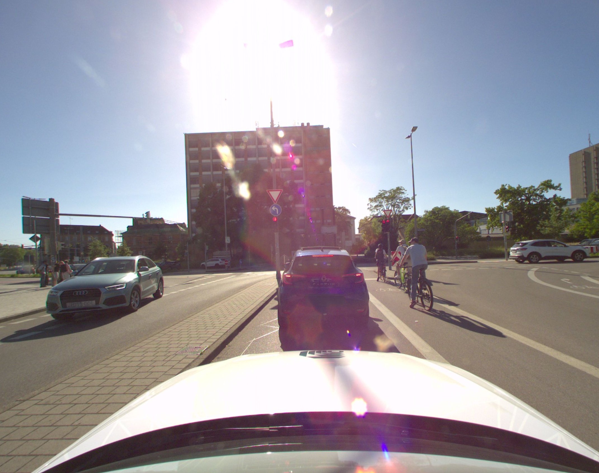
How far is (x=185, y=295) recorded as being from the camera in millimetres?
10410

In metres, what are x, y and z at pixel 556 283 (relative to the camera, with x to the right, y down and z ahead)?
(9.76, 1.78, 9.55)

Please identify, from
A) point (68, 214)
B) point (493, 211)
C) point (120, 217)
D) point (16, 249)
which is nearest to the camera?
point (68, 214)

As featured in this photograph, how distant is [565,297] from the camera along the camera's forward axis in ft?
23.8

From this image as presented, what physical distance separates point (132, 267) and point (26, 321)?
276cm

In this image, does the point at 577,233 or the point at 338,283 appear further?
the point at 577,233

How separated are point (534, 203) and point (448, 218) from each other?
1453 centimetres

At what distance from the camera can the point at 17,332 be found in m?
6.47

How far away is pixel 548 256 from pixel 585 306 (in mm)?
15232

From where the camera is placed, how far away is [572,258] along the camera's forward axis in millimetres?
17136

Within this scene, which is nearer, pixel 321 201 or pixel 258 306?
pixel 258 306

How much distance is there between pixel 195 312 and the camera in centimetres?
653

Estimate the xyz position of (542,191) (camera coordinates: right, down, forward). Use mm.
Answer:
(40216, -7296, 42448)

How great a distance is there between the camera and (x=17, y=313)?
28.5 feet

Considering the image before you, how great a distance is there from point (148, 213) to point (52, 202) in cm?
808

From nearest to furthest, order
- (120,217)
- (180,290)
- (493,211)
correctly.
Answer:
(180,290) → (120,217) → (493,211)

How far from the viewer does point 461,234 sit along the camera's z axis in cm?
3931

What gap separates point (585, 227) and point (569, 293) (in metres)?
52.5

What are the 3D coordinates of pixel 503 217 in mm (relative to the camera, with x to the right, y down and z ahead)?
(19082, -1754, 24074)

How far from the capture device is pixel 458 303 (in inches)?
273

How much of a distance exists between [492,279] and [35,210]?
28356 millimetres

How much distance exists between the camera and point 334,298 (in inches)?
197

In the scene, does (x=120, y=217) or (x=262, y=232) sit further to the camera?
(x=262, y=232)
